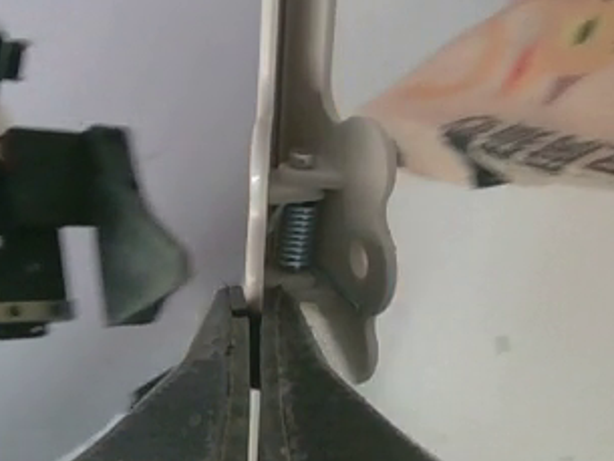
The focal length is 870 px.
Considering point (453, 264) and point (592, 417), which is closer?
point (592, 417)

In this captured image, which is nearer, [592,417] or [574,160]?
[574,160]

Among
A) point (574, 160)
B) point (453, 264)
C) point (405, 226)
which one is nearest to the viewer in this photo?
point (574, 160)

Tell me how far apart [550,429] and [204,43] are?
0.538 meters

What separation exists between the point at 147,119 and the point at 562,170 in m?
0.589

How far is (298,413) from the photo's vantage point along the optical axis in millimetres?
92

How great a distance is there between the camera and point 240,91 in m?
0.890

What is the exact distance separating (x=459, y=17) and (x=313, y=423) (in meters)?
0.580

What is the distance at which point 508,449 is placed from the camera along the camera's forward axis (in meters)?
0.504

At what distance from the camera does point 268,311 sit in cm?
13.1

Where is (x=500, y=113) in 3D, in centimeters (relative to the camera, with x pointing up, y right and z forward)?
(5.3, 8.7, 39.6)

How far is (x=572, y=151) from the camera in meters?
0.341

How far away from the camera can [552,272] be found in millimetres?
500

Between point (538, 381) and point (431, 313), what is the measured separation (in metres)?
0.110

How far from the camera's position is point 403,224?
2.112ft

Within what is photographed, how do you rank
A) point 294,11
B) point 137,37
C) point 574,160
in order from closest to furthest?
point 294,11 < point 574,160 < point 137,37

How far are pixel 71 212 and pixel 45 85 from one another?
44.6 cm

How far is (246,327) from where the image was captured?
0.123 m

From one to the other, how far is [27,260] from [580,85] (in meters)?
0.254

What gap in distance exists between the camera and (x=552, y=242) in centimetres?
50.5

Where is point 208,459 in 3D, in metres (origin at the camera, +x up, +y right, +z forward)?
(-0.021, -0.009, 0.080)

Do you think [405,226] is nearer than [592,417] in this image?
No

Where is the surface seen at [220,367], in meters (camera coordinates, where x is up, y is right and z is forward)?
(-0.016, -0.011, 0.105)
